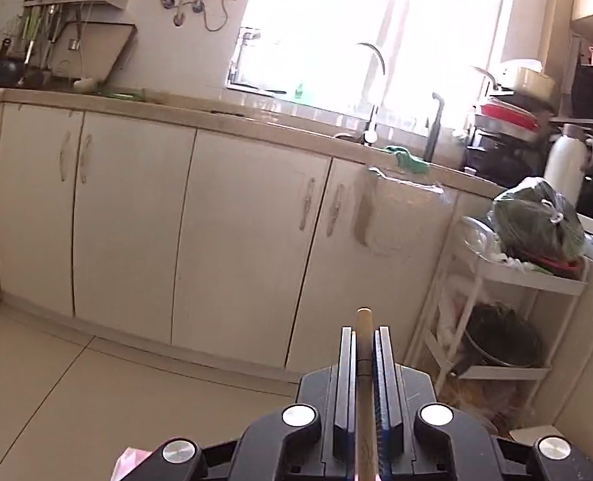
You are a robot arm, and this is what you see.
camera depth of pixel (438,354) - 932 mm
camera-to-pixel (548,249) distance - 753 mm
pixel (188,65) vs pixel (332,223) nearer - Pixel (332,223)
